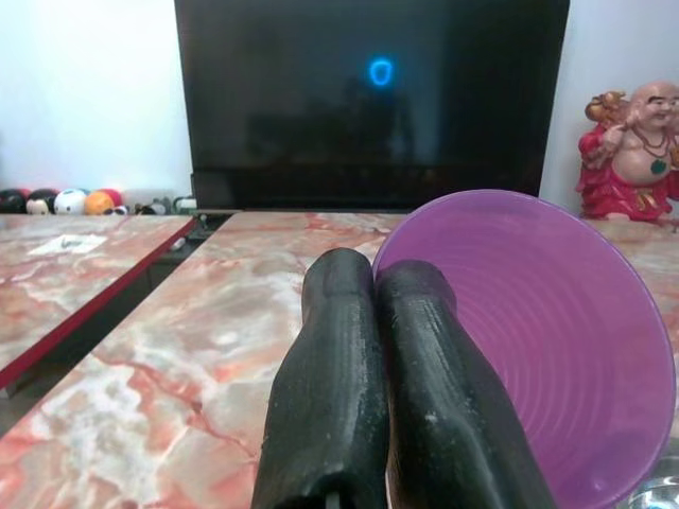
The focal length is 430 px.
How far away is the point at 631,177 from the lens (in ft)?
3.915

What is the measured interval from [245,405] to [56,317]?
311 mm

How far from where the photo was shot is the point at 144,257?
0.711m

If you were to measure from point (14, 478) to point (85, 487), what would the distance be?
0.167ft

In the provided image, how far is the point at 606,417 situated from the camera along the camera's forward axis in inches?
4.25

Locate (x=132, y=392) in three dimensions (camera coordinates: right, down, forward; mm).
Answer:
(-181, 121, 364)

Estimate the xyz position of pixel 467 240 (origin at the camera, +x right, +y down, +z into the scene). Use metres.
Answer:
(0.038, -0.004, 0.131)

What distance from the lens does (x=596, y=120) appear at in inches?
48.87

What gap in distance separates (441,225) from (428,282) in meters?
0.040

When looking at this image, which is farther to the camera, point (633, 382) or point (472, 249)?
point (472, 249)

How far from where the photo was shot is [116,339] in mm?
442

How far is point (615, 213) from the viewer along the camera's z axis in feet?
4.019

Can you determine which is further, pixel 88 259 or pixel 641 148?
pixel 641 148

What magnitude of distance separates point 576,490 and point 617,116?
139.2cm

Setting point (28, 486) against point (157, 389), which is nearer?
point (28, 486)

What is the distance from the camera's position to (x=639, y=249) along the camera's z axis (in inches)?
28.66

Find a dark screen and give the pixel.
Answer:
(370, 100)

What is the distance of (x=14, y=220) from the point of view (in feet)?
2.987
